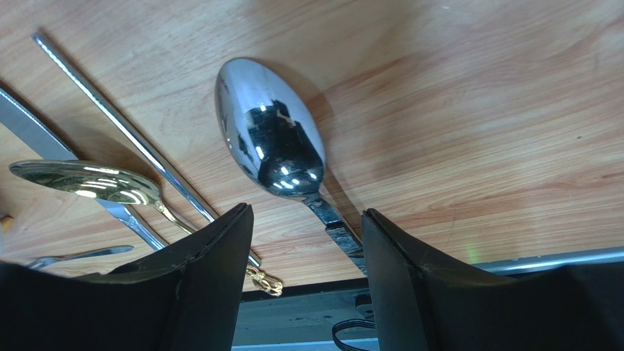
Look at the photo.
[request] Tell me the gap between the fingertips and the silver spoon @ [271, 139]. Measure in millimeters.
[reply] approximately 43 millimetres
